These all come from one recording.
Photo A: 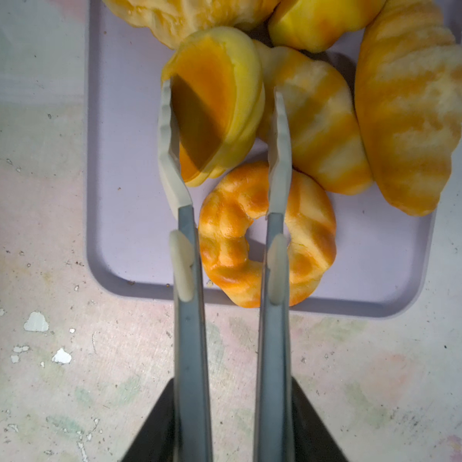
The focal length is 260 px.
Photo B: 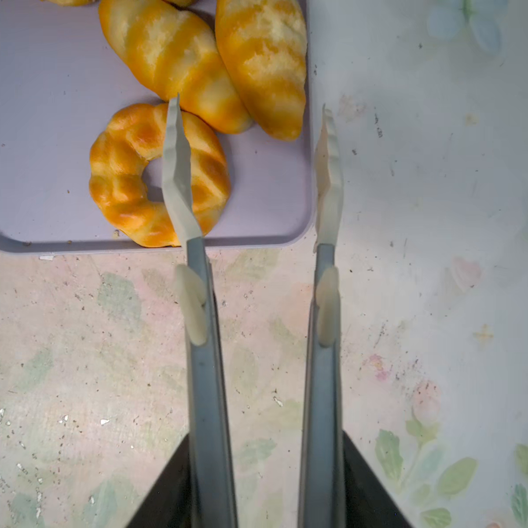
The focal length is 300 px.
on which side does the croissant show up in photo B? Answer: Left
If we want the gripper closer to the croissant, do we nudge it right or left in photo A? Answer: Right
